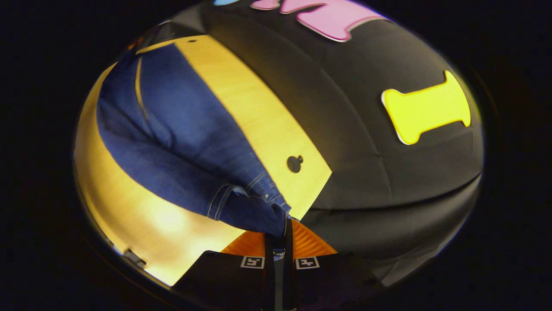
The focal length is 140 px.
Between the surface at [340, 72] and the table at pixel [241, 95], the nearer to the camera turns out to be the surface at [340, 72].
The range from the camera to the surface at [350, 111] is 30.0 cm.
The z-distance from the camera to the surface at [230, 109] is 34.3 cm.
The z-distance from the camera to the surface at [313, 112] is 38.9 cm.
